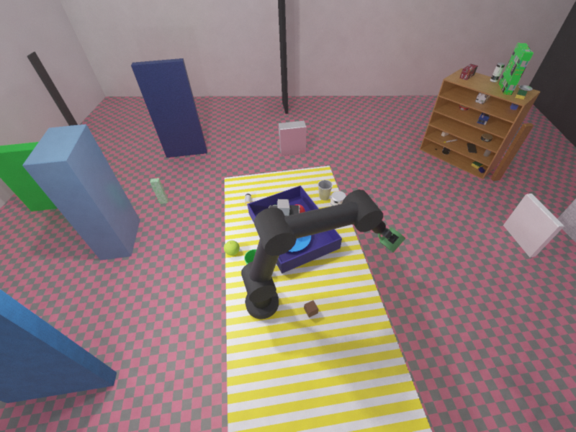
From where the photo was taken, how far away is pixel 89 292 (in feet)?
6.756

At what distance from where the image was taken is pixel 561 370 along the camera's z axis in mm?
1661

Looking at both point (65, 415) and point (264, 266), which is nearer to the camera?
point (264, 266)

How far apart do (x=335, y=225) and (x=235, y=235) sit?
25.27 inches

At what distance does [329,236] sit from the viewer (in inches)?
58.09

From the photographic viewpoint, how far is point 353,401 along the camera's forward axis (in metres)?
1.010

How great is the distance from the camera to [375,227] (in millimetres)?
1131

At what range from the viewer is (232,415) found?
99.2 centimetres

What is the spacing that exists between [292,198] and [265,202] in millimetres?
160

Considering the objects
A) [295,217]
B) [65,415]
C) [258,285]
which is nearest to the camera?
[295,217]

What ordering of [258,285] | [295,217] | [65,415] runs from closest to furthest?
[295,217], [258,285], [65,415]

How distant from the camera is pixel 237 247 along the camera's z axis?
139.1 cm

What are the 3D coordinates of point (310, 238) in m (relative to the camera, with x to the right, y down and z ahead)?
(0.106, 0.106, 1.446)

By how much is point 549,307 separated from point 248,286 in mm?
1954

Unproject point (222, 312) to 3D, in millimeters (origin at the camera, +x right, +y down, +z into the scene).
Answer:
(-408, 602, 1940)

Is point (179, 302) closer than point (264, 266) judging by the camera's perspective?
No

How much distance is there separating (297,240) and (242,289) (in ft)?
1.124

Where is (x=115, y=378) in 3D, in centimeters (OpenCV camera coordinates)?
(-94.2, 88.7, 169.0)

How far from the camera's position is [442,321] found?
6.106 feet

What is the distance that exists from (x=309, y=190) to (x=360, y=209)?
696 mm

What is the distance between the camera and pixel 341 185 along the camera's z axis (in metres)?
2.713

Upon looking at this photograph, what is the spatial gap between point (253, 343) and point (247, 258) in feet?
1.115
